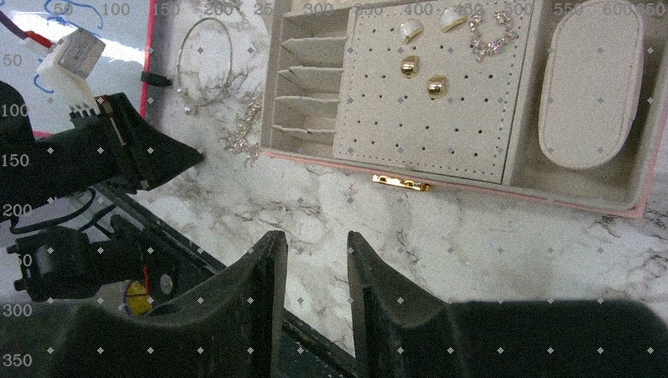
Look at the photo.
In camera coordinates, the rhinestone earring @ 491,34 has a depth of 18.6 centimeters.
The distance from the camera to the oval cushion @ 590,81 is 15.5 centimeters.
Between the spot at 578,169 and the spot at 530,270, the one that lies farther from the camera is the spot at 530,270.
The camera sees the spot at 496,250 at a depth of 25.8 centimeters.
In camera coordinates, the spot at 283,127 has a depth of 26.8 centimeters.
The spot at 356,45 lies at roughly 23.1 centimeters from the camera.
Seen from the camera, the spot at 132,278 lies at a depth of 53.0 centimeters.
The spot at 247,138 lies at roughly 40.5 centimeters from the camera.
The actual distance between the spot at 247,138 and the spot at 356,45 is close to 20.9 centimeters.
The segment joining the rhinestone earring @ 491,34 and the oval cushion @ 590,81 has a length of 5.4 centimeters.
